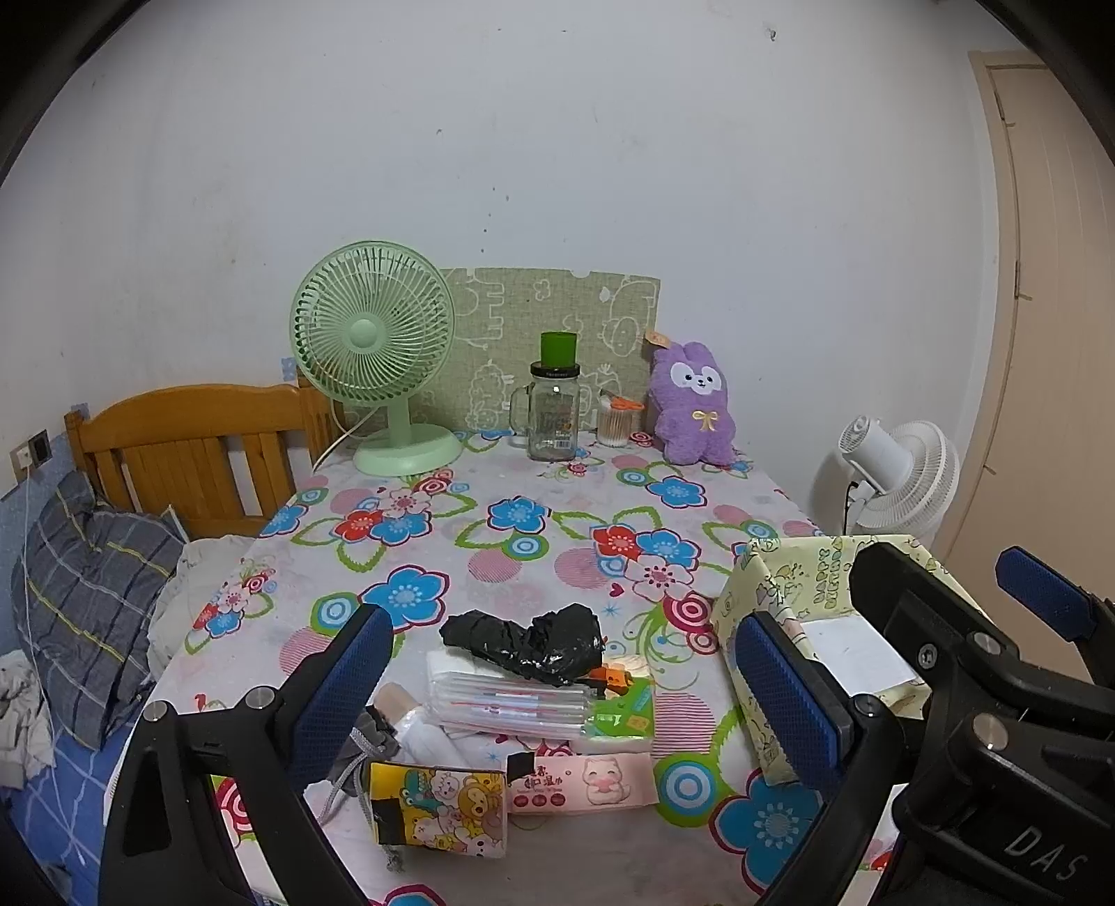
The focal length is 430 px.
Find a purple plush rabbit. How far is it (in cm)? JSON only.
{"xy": [697, 405], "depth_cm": 64.0}
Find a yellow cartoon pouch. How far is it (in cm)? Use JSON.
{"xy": [435, 810], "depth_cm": 17.1}
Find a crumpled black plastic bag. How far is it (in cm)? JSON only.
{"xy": [529, 642], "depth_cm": 25.5}
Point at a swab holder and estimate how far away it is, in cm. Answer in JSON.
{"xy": [618, 420], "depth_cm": 68.4}
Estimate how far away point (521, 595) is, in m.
0.378
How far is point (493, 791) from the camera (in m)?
0.179
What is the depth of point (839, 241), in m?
0.633
